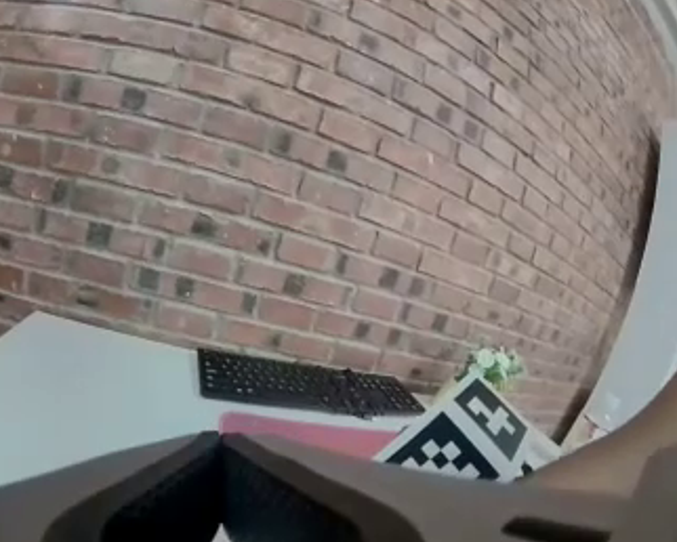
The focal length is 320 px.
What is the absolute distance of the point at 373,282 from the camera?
0.66 meters

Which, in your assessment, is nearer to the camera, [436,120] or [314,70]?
[314,70]

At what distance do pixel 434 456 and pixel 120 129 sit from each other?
1.834 feet

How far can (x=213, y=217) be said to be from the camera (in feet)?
1.62

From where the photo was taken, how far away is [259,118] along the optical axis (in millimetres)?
491

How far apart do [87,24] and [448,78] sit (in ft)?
2.24

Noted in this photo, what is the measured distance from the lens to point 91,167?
385mm

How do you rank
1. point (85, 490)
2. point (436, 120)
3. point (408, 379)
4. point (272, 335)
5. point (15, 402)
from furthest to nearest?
1. point (408, 379)
2. point (436, 120)
3. point (272, 335)
4. point (15, 402)
5. point (85, 490)

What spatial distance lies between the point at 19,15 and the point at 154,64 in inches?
10.66

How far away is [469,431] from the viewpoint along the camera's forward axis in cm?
18.1

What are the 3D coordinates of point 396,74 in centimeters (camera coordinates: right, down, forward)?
(12.9, -36.7, 58.0)

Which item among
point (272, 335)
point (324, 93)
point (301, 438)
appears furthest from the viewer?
point (272, 335)

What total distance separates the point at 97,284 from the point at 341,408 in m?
0.46

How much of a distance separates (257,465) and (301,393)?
439mm

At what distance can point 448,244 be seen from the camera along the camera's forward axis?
71.8 centimetres

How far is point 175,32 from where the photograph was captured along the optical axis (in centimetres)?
39.8

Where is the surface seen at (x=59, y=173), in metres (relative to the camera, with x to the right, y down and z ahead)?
(-0.426, -0.169, 0.362)

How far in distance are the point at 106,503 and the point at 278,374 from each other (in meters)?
0.48

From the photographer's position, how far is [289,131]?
1.695ft

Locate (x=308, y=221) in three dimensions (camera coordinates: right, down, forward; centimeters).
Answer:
(-5.1, -8.8, 56.7)

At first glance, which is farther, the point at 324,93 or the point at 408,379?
the point at 408,379

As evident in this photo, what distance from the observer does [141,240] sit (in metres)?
0.45

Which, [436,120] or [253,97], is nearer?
[253,97]
